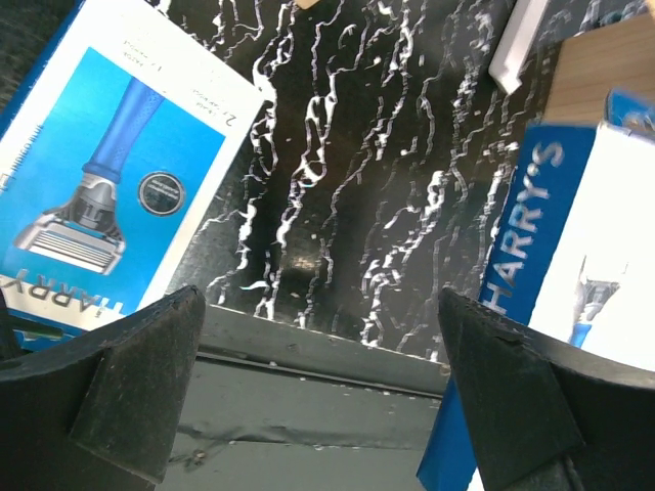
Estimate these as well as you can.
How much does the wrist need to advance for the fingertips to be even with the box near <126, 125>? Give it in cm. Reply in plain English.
Still 12.5cm.
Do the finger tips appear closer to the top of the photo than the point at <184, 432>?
Yes.
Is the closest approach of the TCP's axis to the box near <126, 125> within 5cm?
no
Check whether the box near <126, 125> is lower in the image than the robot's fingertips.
No.
